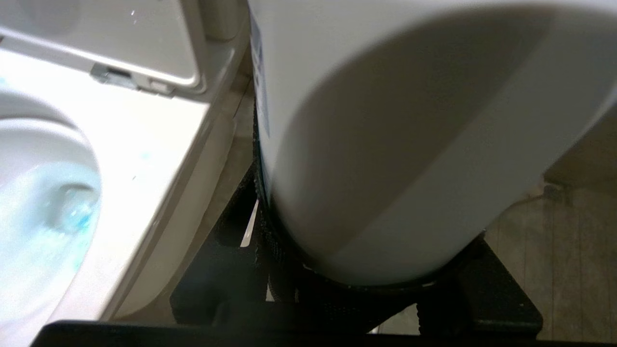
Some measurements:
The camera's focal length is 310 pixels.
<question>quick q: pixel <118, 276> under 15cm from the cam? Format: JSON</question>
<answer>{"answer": false}</answer>
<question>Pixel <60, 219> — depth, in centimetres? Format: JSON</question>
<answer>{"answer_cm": 51.2}</answer>
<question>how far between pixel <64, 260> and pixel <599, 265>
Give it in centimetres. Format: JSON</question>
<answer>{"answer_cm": 126.0}</answer>
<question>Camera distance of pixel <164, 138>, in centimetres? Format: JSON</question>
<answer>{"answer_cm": 38.4}</answer>
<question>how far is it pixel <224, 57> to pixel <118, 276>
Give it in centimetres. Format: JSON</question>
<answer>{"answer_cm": 28.5}</answer>
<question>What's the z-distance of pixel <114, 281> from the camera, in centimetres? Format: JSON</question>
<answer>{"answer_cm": 33.2}</answer>
